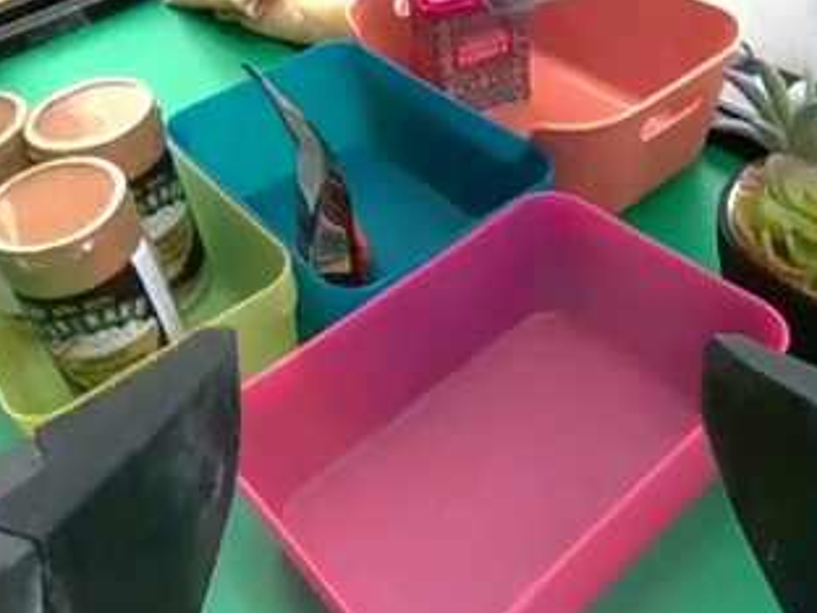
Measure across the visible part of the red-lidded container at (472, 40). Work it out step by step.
Actual size ≈ 6.4 cm
Edge pixels: (417, 40), (523, 29)
Size in pixels = √((523 − 417)² + (40 − 29)²) = 107 px
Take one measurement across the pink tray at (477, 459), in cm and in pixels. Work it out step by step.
Actual size ≈ 13.0 cm
Edge pixels: (408, 278), (629, 557)
Size in pixels = √((629 − 408)² + (557 − 278)²) = 356 px
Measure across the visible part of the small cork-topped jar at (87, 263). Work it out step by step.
Actual size ≈ 5.4 cm
Edge pixels: (21, 302), (143, 231)
Size in pixels = √((143 − 21)² + (302 − 231)²) = 141 px
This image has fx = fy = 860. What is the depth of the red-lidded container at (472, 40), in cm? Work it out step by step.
Depth = focal length × actual size / size in pixels = 860 × 6.4 / 107 = 51.4 cm
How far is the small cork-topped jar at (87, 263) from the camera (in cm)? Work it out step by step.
Depth = focal length × actual size / size in pixels = 860 × 5.4 / 141 = 32.9 cm
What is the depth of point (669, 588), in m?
0.31
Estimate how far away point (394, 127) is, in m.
0.50
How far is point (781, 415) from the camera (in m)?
0.09
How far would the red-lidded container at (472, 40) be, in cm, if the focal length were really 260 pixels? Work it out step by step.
Depth = focal length × actual size / size in pixels = 260 × 6.4 / 107 = 15.6 cm
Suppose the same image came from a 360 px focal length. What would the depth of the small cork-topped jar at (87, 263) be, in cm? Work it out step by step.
Depth = focal length × actual size / size in pixels = 360 × 5.4 / 141 = 13.8 cm
